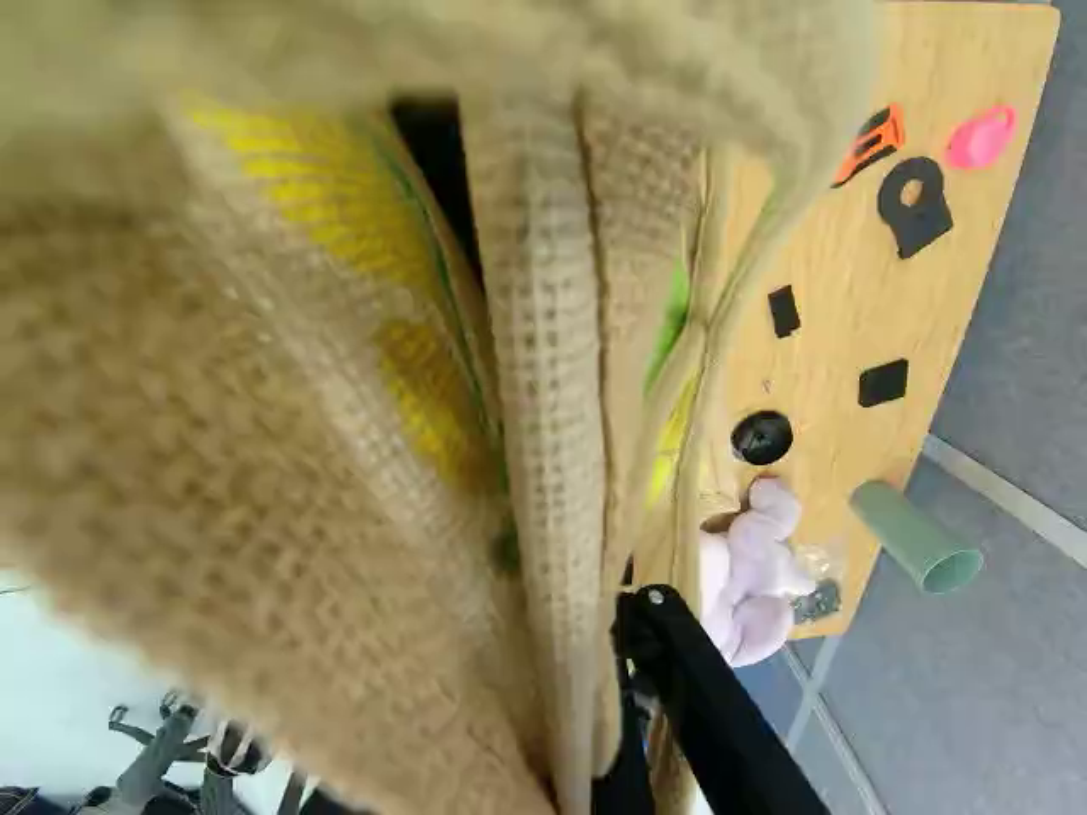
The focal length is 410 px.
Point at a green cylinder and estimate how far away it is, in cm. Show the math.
Location: (941, 564)
Edges: (895, 559), (927, 516)
Size in pixels = √((927 − 895)² + (559 − 516)²) = 54 px
Real size ≈ 8.0 cm
Depth = focal length × real size ÷ size in pixels = 410 × 8.0 ÷ 54 = 60.7 cm
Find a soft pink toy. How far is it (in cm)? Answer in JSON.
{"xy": [753, 576], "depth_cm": 59.6}
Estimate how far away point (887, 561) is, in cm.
81.4
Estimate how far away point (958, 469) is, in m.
0.636
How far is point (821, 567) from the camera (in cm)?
77.7
